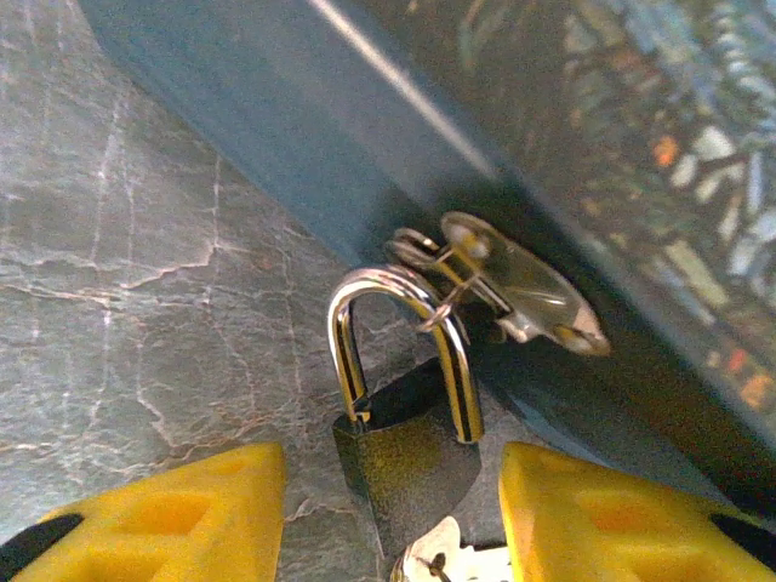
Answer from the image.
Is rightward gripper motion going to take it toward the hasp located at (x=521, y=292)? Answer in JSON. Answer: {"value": true}
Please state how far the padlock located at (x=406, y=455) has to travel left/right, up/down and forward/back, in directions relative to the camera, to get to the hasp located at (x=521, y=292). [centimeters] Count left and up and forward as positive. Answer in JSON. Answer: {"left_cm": -1.4, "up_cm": 3.1, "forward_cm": -2.8}
